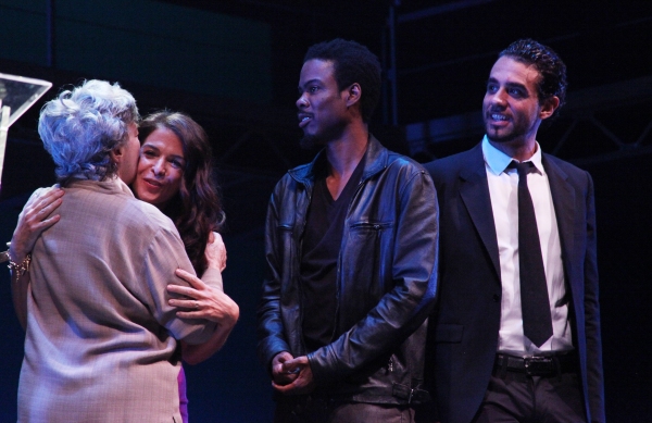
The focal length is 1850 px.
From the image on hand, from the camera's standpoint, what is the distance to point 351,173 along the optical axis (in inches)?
244

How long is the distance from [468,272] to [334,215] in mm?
475

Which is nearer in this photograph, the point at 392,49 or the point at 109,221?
the point at 109,221

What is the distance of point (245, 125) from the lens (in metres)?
12.2

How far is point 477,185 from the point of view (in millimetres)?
6145

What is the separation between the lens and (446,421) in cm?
576

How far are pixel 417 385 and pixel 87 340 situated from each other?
1455 mm

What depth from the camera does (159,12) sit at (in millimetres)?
13430

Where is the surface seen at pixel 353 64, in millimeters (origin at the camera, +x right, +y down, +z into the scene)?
(97, -512, 6465)

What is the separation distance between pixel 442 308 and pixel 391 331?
50 centimetres

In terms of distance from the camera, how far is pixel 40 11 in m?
13.4

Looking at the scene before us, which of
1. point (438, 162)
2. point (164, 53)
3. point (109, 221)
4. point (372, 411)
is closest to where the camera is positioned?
point (109, 221)

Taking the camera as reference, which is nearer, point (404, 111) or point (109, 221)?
point (109, 221)

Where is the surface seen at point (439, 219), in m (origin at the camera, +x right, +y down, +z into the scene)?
(0.38, 0.03, 6.19)

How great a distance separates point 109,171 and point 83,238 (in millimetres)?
262

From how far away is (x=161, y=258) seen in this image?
183 inches

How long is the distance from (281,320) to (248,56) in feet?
27.8

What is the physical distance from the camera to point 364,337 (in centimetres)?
550

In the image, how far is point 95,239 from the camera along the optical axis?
4.57 meters

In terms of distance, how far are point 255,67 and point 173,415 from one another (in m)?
9.49

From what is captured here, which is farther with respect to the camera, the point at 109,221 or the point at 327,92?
the point at 327,92

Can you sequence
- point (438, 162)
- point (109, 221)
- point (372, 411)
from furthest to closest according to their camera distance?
point (438, 162), point (372, 411), point (109, 221)

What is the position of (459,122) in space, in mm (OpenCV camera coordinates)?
(952, -637, 13250)
